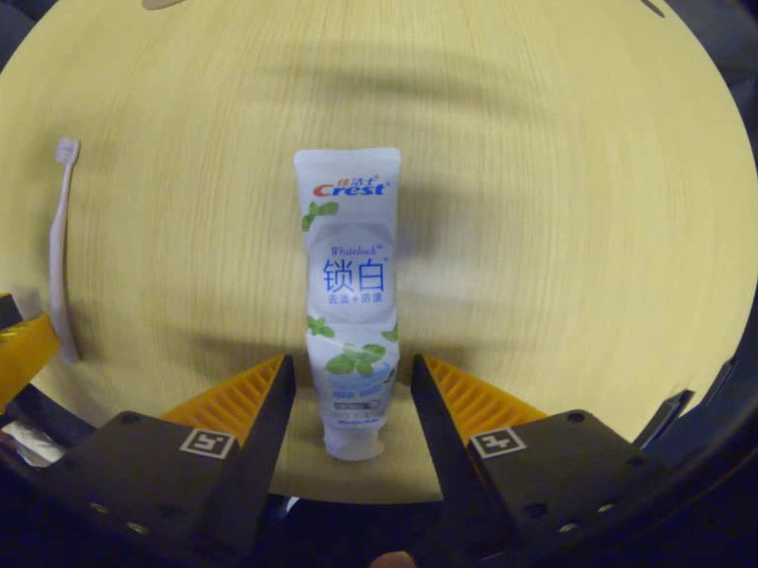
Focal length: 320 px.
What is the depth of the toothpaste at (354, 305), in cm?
11.6
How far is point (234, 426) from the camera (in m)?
0.081
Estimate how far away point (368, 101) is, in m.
0.138
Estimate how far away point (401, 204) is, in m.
0.138
